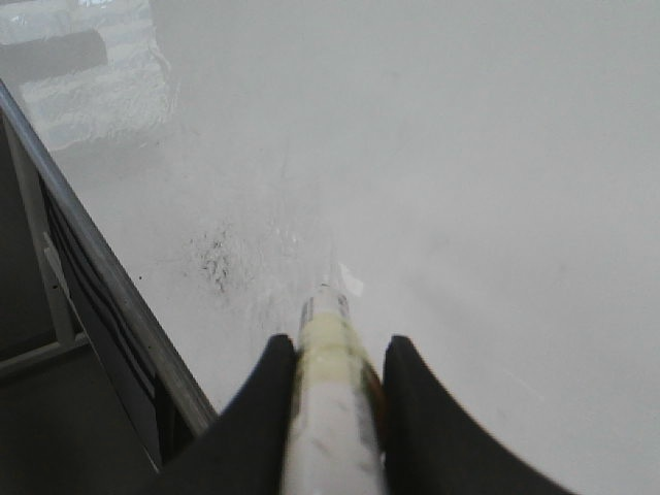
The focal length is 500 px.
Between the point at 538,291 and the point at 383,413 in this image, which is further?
the point at 538,291

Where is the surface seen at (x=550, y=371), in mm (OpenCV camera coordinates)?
(103, 65, 243)

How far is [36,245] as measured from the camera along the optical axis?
1040 millimetres

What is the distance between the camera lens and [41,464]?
1.135 metres

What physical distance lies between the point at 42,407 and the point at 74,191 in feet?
3.234

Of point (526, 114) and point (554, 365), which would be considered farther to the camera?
point (526, 114)

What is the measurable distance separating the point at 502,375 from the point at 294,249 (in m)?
0.153

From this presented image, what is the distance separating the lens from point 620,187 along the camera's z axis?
252mm

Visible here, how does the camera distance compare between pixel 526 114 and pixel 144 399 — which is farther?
pixel 144 399

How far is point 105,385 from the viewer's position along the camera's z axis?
1.290 m

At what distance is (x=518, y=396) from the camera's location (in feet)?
0.811

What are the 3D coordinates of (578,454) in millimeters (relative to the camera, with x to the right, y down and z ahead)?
(109, 97, 228)

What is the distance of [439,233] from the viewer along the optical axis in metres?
0.291

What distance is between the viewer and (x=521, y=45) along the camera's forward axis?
0.301 meters

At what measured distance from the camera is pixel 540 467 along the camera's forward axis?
234 millimetres

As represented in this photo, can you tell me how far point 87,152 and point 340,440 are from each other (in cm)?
49.0

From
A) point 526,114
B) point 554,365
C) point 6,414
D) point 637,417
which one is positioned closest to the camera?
point 637,417

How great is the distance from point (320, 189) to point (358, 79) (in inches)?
3.25

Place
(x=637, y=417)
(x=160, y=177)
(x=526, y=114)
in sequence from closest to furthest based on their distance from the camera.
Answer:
(x=637, y=417) → (x=526, y=114) → (x=160, y=177)

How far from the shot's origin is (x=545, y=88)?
11.28 inches

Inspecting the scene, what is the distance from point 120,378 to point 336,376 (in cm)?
70.0

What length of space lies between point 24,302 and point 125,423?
1.207 feet

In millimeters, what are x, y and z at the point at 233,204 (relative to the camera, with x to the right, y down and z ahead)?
(-75, -24, 377)
